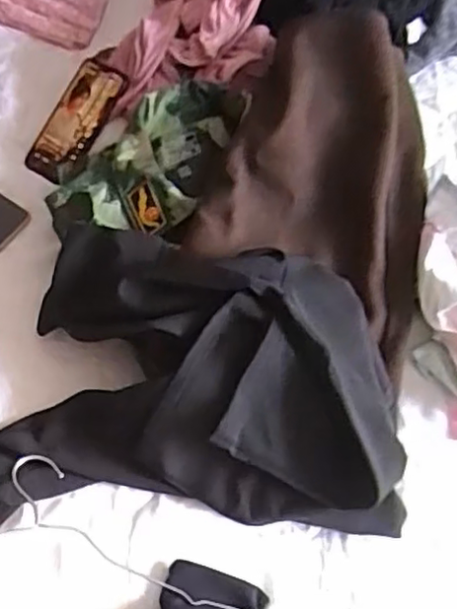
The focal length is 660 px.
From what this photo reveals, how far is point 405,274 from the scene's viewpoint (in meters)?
0.848

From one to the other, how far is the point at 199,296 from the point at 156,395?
105mm

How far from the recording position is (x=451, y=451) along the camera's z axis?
74.7 centimetres

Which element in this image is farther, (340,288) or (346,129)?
(346,129)

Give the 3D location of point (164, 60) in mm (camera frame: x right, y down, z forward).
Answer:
(-86, -287, 869)

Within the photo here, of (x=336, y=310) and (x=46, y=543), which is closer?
(x=46, y=543)

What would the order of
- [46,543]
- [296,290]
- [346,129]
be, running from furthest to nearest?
[346,129] → [296,290] → [46,543]

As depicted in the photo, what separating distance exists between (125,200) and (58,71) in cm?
30.6

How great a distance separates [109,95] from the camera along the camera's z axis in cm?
88.6

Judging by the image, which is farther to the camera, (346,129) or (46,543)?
(346,129)

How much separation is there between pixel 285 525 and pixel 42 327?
342 mm

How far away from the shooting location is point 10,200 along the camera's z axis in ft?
2.780

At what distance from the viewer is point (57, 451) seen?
64.1 cm

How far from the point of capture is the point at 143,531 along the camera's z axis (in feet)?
2.088

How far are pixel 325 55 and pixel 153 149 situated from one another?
0.694ft

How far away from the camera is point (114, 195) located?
79.9 cm

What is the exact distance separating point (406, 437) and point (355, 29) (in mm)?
445

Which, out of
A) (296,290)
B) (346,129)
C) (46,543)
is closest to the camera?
(46,543)

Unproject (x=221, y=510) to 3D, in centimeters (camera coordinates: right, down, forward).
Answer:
(-0.7, 21.1, 65.0)

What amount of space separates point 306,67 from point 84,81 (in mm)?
279

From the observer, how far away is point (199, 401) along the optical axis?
63.9 centimetres

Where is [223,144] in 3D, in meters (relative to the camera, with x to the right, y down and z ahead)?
(-0.014, -0.188, 0.869)

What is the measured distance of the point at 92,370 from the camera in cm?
72.1
